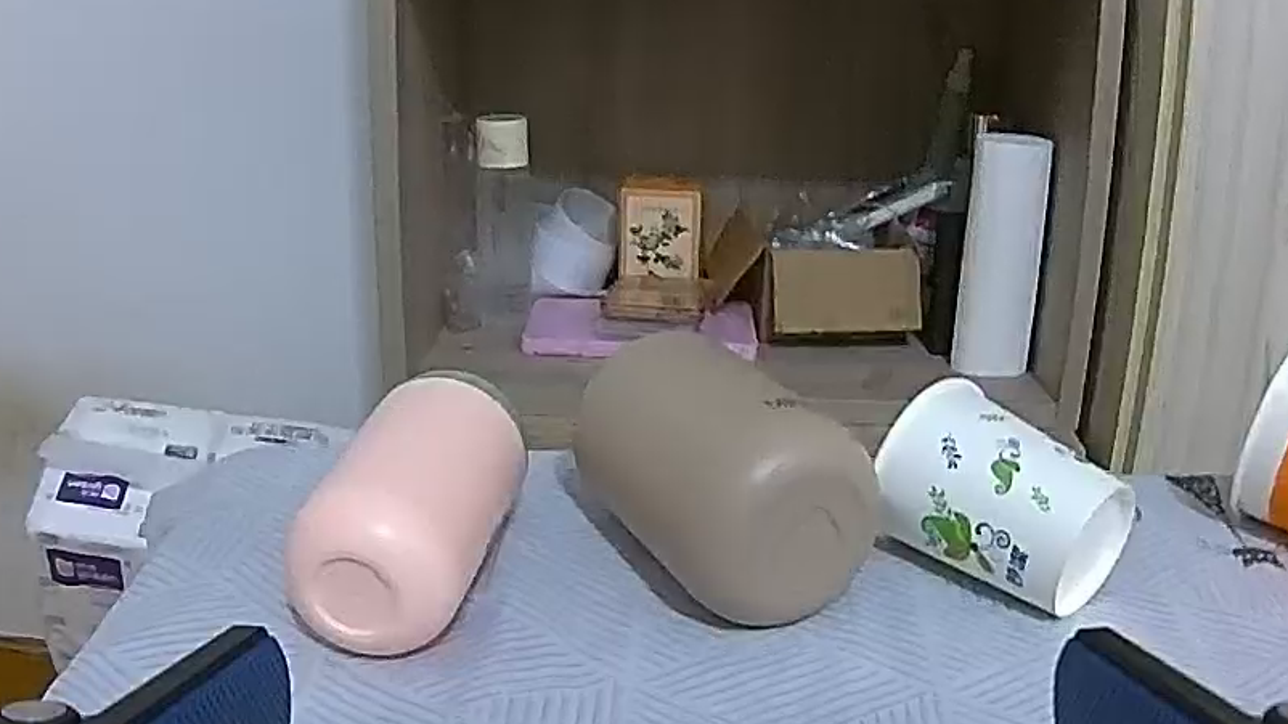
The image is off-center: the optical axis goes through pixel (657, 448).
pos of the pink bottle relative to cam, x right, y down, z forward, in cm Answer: (-8.4, 5.4, 36.1)
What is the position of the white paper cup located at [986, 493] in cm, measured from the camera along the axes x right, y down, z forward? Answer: (11.5, 4.7, 41.3)
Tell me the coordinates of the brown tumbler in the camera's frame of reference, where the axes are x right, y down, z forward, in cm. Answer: (2.7, 4.2, 37.9)
